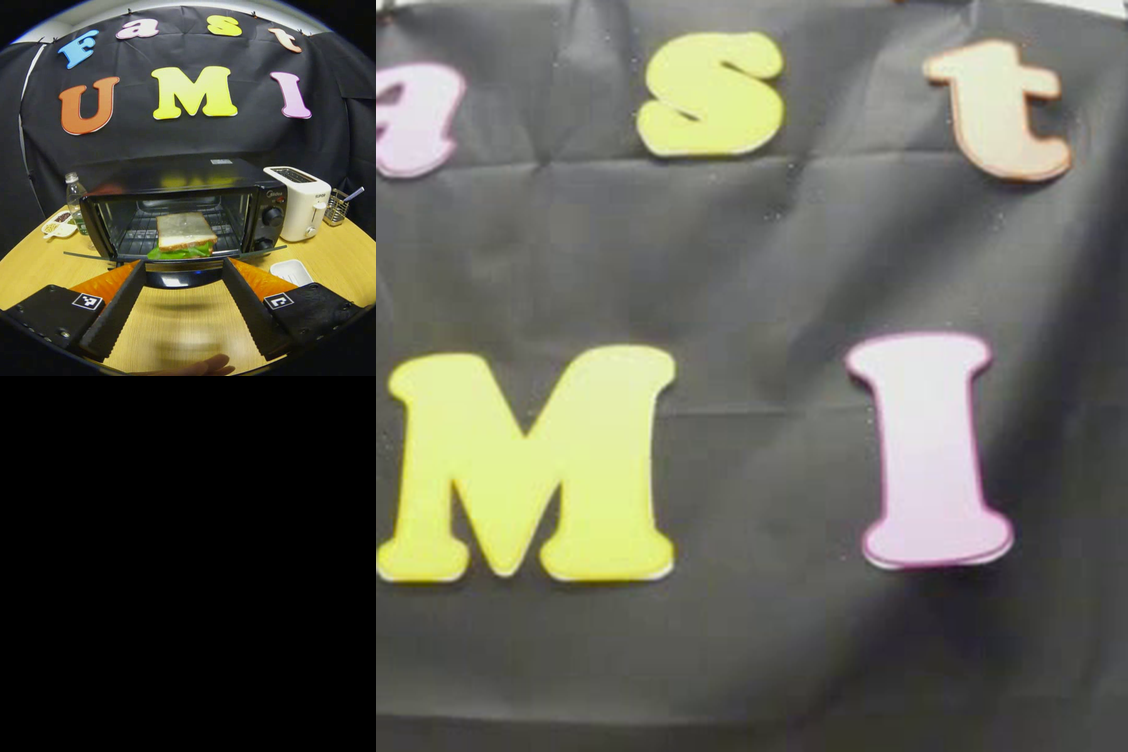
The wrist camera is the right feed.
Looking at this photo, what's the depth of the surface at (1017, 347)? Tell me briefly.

Depth: 0.915 m.

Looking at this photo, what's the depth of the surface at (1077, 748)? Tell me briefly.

Depth: 0.776 m.

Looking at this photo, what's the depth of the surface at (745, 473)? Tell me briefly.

Depth: 0.888 m.

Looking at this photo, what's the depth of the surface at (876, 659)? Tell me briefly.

Depth: 0.815 m.

